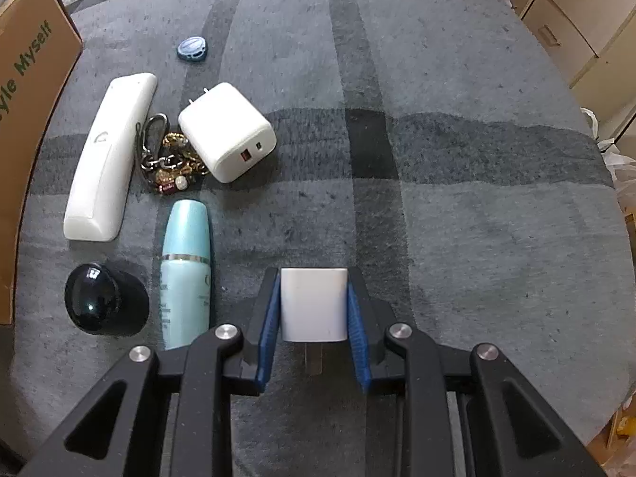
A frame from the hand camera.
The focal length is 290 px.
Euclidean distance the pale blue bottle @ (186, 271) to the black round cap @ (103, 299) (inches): 1.8
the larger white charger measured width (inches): 1.6
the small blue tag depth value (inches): 7.9
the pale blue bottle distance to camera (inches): 4.9
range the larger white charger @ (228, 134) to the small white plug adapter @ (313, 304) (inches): 3.9
